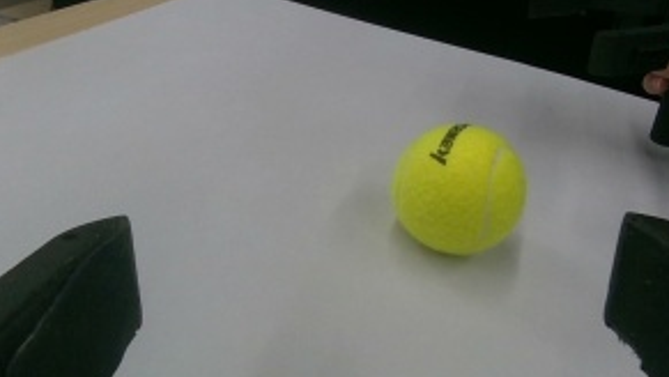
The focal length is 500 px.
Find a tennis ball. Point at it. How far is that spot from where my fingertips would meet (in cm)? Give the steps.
Where the fingertips would meet: at (364, 235), depth ≈ 11.4 cm
Tennis ball: at (458, 178), depth ≈ 22.6 cm
Forward = object depth - fingertip depth = 22.6 - 11.4 = 11.2 cm
Right of the fingertips ≈ 5.2 cm
Down from the fingertips ≈ -1.9 cm
Total distance = √(forward² + right² + down²) = √(11.2² + 5.2² + (-1.9)²) = 12.5 cm
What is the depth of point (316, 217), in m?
0.28
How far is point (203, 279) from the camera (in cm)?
23.5
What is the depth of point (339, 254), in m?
0.26
